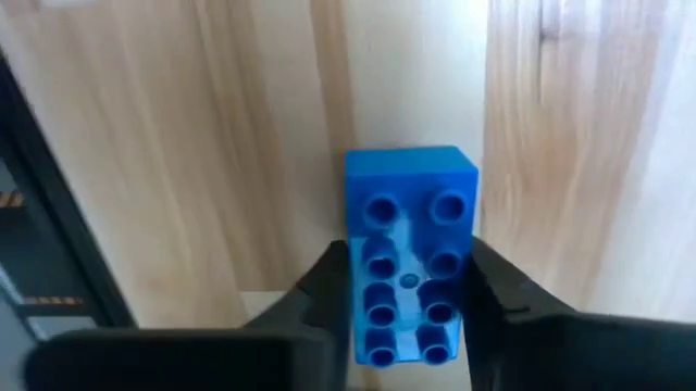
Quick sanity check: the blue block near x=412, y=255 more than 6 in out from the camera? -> No
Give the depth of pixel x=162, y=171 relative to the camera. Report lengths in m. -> Approx. 0.108 m
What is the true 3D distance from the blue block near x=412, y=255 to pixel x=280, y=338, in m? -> Approx. 0.053 m
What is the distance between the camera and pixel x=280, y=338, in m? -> Approx. 0.038 m
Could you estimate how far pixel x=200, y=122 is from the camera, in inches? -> Approx. 3.9 in
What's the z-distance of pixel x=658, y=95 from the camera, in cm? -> Approx. 8.4 cm
